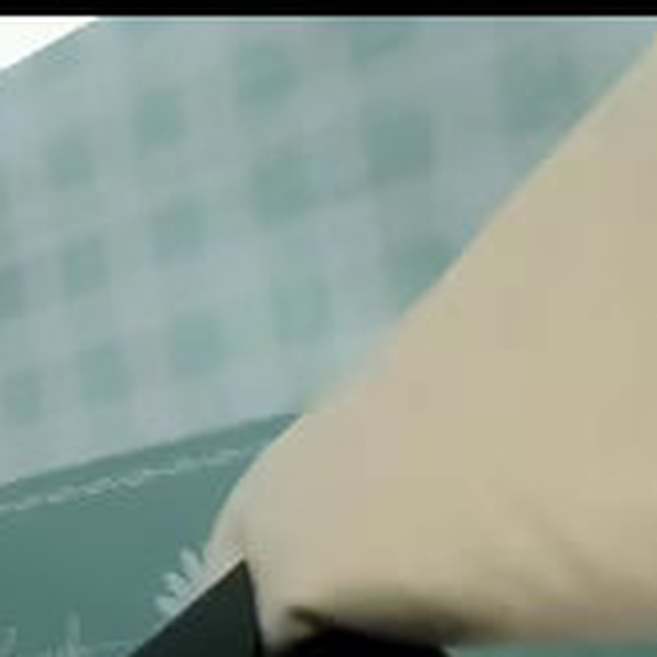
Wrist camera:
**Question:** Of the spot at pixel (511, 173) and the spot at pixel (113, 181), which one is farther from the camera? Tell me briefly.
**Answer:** The spot at pixel (113, 181) is further away.

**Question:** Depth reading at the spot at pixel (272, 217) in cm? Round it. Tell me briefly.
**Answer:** The depth is 58 centimetres.

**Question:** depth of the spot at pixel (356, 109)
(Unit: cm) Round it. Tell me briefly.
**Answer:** 56 centimetres from the camera.

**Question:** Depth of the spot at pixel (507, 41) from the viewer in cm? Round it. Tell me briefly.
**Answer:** Depth: 52 centimetres.

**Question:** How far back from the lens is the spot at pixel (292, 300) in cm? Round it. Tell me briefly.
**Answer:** Maybe 57 centimetres.

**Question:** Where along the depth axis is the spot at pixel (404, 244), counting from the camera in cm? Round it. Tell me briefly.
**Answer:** I'd estimate 54 centimetres.

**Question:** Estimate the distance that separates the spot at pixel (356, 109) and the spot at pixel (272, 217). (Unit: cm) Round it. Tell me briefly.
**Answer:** ~8 centimetres

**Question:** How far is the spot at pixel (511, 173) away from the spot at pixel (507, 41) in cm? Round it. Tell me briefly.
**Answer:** Approximately 7 centimetres.

